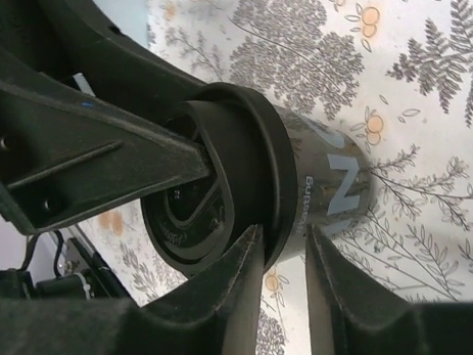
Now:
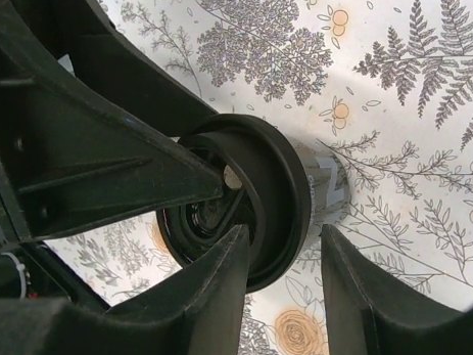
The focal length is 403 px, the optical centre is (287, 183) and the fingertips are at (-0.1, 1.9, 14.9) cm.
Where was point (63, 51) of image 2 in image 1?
[75, 70]
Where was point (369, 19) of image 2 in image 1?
[403, 14]
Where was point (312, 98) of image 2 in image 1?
[342, 111]
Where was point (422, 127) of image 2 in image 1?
[471, 139]
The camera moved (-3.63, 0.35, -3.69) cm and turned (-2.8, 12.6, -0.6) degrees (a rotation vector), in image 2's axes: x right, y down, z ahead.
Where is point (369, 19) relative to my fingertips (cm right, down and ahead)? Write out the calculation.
Match in image 1: (403, 14)
Lens distortion: small
With the camera's turn undone = (403, 14) rotated by (2.8, -12.6, 0.6) degrees = (315, -2)
Disparity in x = 315 - 369 = -54 px
Pixels from centre = 315 - 287 = 28 px
Depth = (focal length * move right - pixels from centre * move ahead) / disparity = (403 * (-3.63) - 28 * (-3.69)) / (-54) = (-1462.89 - (-103.32)) / (-54) = -1359.57 / (-54) = 25.2 cm
Right of the camera = (x - centre x) * depth / focal length = (369 - 287) * 25.2 / 403 = 5.1 cm
Down from the camera = (y - centre y) * depth / focal length = (19 - 183) * 25.2 / 403 = -10.3 cm
From the fingertips = (right, down, depth) - fingertips = (5.1, -10.3, 25.2) - (-0.1, 1.9, 14.9) = (5.2, -12.2, 10.3) cm
Would closing now pinch that exact spot? no
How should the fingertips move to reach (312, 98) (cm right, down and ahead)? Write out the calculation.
Match in image 1: (342, 111)
Lens distortion: small
With the camera's turn undone = (342, 111) rotated by (2.8, -12.6, 0.6) degrees = (254, 91)
Disparity in x = 254 - 312 = -58 px
Pixels from centre = 254 - 287 = -33 px
Depth = (focal length * move right - pixels from centre * move ahead) / disparity = (403 * (-3.63) - (-33) * (-3.69)) / (-58) = (-1462.89 - 121.77) / (-58) = -1584.66 / (-58) = 27.3 cm
Right of the camera = (x - centre x) * depth / focal length = (312 - 287) * 27.3 / 403 = 1.7 cm
Down from the camera = (y - centre y) * depth / focal length = (98 - 183) * 27.3 / 403 = -5.8 cm
From the fingertips = (right, down, depth) - fingertips = (1.7, -5.8, 27.3) - (-0.1, 1.9, 14.9) = (1.8, -7.7, 12.4) cm
Would closing now pinch that exact spot? no
